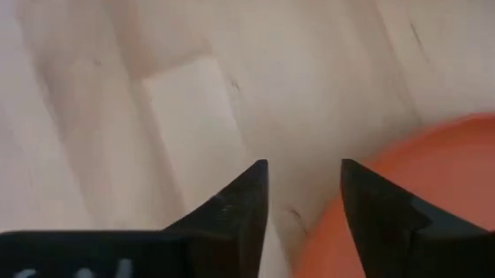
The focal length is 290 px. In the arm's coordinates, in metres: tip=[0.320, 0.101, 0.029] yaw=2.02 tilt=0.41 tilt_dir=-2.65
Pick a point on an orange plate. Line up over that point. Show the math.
Orange plate: pixel (482, 166)
Where the gripper would land: (301, 158)
Error right in the picture ≈ 0.099 m
Error up in the picture ≈ -0.004 m
Picture right, in the arm's axes = (cos(yaw), sin(yaw)) = (cos(2.02), sin(2.02)) = (-0.434, 0.901)
Picture up, in the arm's axes = (-sin(yaw), cos(yaw)) = (-0.901, -0.434)
Move = error right × picture right + error up × picture up = 0.099 × (-0.434, 0.901) + (-0.004) × (-0.901, -0.434) = (-0.039, 0.091) m
New position = tip + move = (0.320, 0.101) + (-0.039, 0.091) = (0.281, 0.192) m
Length of the move = √((-0.039)² + 0.091²) = 0.099 m
Lined up to begin with (within 0.02 m)? 0.099 ≥ 0.02, so no
